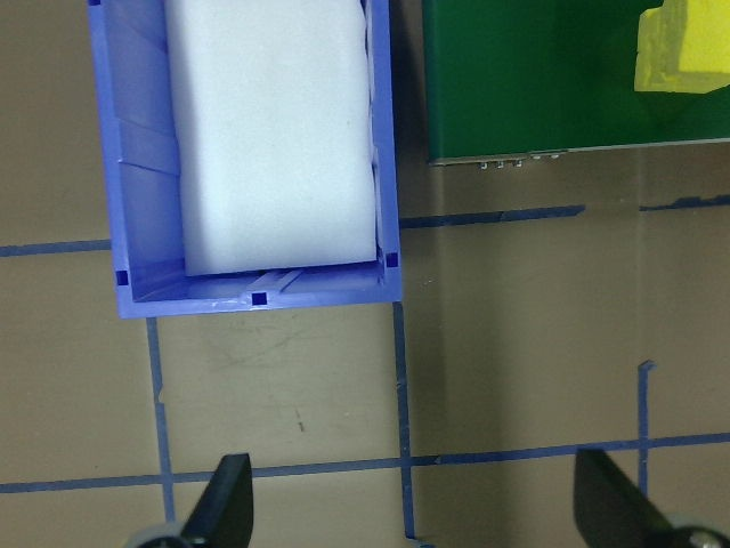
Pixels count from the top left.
Depth of the spot at (33, 46) from the viewer?
Answer: Estimated at 0.479 m.
Depth of the spot at (630, 429) from the viewer?
Answer: Estimated at 0.536 m.
Depth of the spot at (108, 314) from the viewer?
Answer: Estimated at 0.508 m.
